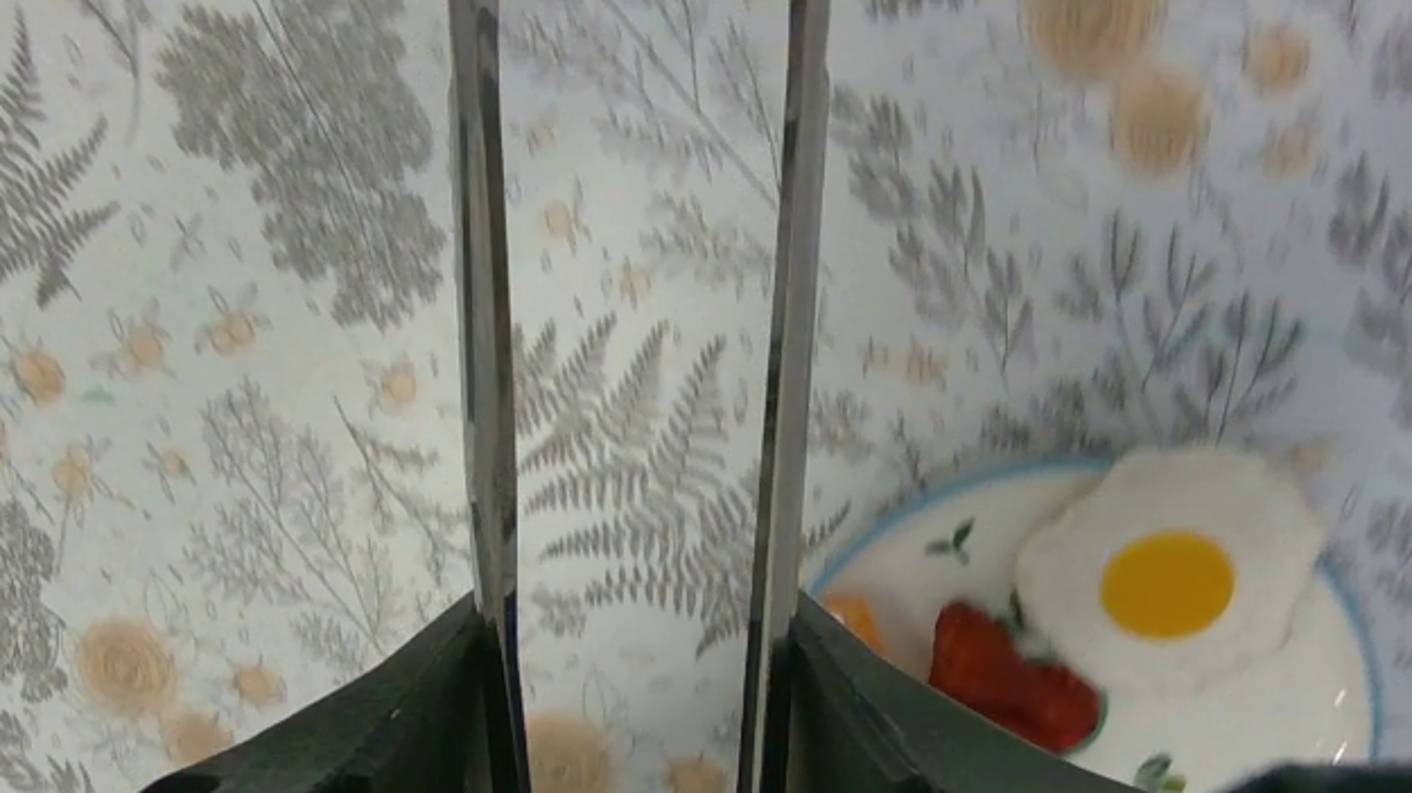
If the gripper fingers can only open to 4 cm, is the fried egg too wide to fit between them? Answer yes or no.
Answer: yes
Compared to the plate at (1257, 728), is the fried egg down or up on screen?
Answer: up
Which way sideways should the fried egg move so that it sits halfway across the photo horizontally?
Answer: left
